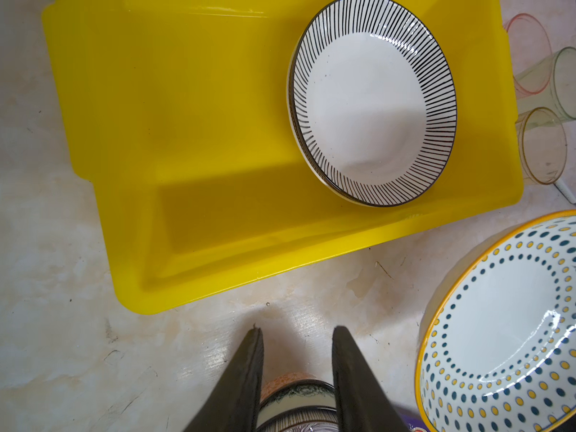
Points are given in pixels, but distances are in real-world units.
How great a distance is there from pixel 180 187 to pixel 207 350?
15.5 cm

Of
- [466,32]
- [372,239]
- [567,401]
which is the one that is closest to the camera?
[372,239]

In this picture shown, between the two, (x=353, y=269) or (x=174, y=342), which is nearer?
(x=174, y=342)

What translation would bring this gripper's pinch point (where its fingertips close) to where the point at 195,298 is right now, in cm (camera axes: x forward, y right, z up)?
(5.8, -5.9, 0.0)

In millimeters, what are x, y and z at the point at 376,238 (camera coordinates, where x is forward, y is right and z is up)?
(194, 72, -17)

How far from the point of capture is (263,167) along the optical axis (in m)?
0.256

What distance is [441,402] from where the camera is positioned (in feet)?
0.701

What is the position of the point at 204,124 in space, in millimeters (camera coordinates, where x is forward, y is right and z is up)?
(239, -82, 85)

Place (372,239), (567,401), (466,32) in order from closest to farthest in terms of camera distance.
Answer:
(372,239) → (567,401) → (466,32)

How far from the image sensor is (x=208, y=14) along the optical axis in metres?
0.236

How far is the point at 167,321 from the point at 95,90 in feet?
0.626

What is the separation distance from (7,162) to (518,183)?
0.465 m

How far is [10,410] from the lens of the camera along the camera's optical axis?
0.208 metres

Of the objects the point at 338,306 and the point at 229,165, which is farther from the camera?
the point at 338,306

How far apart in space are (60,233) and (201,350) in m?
0.159

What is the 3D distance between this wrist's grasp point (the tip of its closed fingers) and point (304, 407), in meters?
0.135

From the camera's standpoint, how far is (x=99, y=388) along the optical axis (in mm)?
226

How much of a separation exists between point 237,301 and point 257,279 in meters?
0.109

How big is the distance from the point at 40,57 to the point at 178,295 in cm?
22.4

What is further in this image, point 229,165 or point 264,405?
point 229,165

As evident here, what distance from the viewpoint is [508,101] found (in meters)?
0.239

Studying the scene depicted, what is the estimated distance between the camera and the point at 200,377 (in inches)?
9.87

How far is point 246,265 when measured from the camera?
0.164 meters

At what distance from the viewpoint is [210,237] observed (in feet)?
0.798

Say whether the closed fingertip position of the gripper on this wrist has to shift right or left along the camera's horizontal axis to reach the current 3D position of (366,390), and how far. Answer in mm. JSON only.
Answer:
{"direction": "right", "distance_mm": 19}

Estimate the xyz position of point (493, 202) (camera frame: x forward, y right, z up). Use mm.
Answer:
(232, 202, 13)

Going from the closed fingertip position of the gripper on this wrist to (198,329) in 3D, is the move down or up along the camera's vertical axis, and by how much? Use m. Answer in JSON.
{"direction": "down", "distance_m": 0.058}
